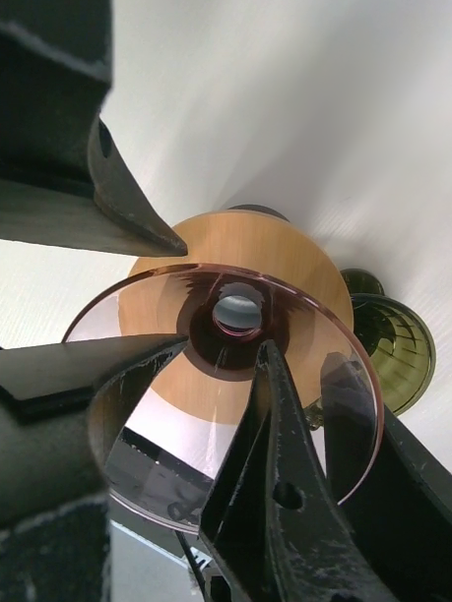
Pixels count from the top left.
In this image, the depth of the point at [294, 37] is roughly 10 inches.
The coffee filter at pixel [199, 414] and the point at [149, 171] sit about 8 inches from each other.
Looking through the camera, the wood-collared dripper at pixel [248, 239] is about 7 inches away.
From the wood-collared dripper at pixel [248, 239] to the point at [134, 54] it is 8 inches.
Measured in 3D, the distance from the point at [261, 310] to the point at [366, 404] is 3 inches.
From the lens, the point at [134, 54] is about 11 inches away.
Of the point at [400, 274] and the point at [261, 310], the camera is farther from the point at [400, 274].
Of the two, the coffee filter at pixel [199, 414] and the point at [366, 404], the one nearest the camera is the point at [366, 404].
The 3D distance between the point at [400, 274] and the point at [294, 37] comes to 8 inches.
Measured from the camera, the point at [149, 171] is 12 inches away.
